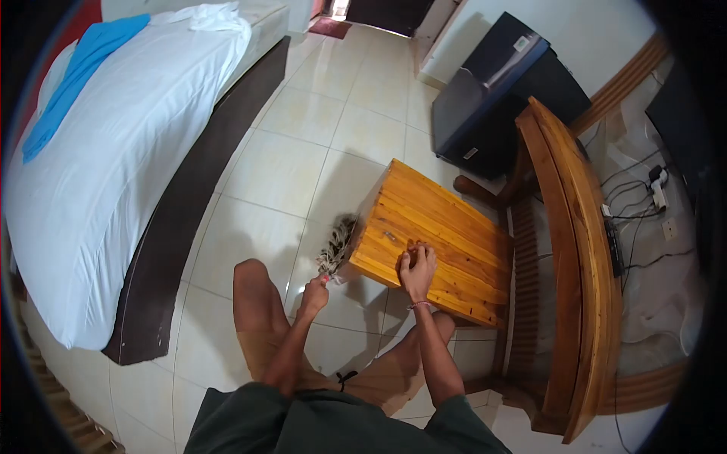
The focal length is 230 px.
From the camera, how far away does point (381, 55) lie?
69.83 inches

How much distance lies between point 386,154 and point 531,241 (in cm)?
98.9

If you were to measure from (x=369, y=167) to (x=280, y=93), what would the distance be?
72.6cm

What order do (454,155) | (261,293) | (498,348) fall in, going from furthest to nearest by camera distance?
1. (454,155)
2. (498,348)
3. (261,293)

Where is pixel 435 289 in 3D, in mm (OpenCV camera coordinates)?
(211, 181, 614)

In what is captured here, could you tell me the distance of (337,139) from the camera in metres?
1.162

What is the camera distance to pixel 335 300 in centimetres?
90.3

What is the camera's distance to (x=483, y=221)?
741 mm

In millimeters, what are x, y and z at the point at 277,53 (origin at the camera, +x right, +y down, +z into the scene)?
(-437, -912, 920)

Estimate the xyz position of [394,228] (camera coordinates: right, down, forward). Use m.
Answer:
(0.096, 0.008, 0.637)

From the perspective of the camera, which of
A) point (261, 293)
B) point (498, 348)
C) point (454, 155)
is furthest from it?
point (454, 155)

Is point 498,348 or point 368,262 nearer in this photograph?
point 368,262

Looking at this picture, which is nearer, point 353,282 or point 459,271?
point 459,271

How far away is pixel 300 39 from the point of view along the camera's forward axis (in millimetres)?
1375

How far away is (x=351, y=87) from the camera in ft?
4.581

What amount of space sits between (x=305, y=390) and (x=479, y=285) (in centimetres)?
59.1

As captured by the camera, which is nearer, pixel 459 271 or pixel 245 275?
pixel 245 275

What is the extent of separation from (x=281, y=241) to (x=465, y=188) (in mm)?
1066

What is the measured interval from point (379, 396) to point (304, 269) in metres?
0.543

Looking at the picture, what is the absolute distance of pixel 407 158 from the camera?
1.227m

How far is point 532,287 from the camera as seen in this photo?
38.08 inches

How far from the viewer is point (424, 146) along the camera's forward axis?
4.314 feet

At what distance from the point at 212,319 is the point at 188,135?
0.628 meters
